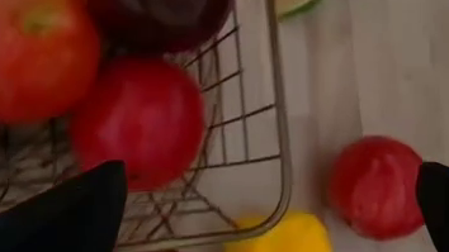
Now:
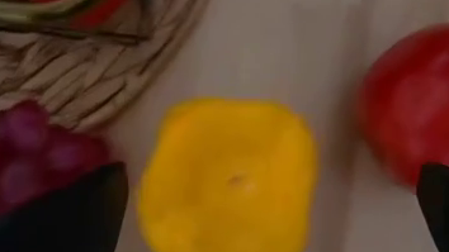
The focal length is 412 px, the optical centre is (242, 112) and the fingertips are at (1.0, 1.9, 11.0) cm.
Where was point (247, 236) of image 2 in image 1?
out of view
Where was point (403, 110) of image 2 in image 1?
[362, 198]
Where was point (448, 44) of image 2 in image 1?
[376, 152]
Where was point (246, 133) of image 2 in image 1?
[294, 237]
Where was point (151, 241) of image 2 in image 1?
out of view
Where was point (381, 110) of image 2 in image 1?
[351, 199]
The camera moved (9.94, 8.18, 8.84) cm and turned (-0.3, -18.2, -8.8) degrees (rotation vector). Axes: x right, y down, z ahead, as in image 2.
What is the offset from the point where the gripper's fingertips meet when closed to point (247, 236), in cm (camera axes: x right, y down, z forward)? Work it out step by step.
In image 1: out of view, so can't triangulate
Depth ≈ 15.0 cm
Right of the camera = (x - centre x) * depth / focal length = (247 - 242) * 15.0 / 412 = 0.2 cm
Down from the camera = (y - centre y) * depth / focal length = (236 - 112) * 15.0 / 412 = 4.5 cm
From the fingertips = (right, down, depth) - fingertips = (0.2, 4.5, 15.0) - (1.0, 1.9, 11.0) = (-0.8, 2.6, 4.0) cm
Between the fingers? no
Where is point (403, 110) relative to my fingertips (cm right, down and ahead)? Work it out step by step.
In image 1: (362, 198)
Lens distortion: small
Without the rotation = (362, 198) rotated by (0.3, 18.2, 8.8) degrees = (505, 240)
Disparity in y = 240 - 110 = 130 px
Pixels from centre = 240 - 112 = 128 px
Depth = (focal length * move down - pixels from centre * move ahead) / disparity = (412 * 8.18 - 128 * 8.84) / 130 = (3370.16 - 1131.52) / 130 = 2238.64 / 130 = 17.2 cm
Right of the camera = (x - centre x) * depth / focal length = (403 - 242) * 17.2 / 412 = 6.7 cm
Down from the camera = (y - centre y) * depth / focal length = (110 - 112) * 17.2 / 412 = -0.1 cm
From the fingertips = (right, down, depth) - fingertips = (6.7, -0.1, 17.2) - (1.0, 1.9, 11.0) = (5.7, -2.0, 6.2) cm
Between the fingers? no
